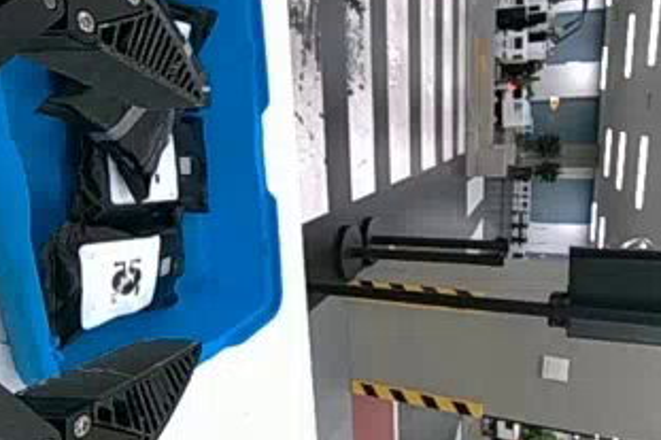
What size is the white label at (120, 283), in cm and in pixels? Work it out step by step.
True size ≈ 5.6 cm
Edge pixels: (119, 240), (122, 316)
Apparent size = √((122 - 119)² + (316 - 240)²) = 76 px
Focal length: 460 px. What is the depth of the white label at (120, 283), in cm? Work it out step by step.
Distance = focal length × true size / apparent size = 460 × 5.6 / 76 = 33.9 cm
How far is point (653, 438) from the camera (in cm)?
224.4
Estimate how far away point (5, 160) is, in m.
0.228
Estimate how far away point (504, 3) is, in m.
8.399
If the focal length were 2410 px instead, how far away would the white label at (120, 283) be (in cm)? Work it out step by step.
Distance = focal length × true size / apparent size = 2410 × 5.6 / 76 = 177.6 cm
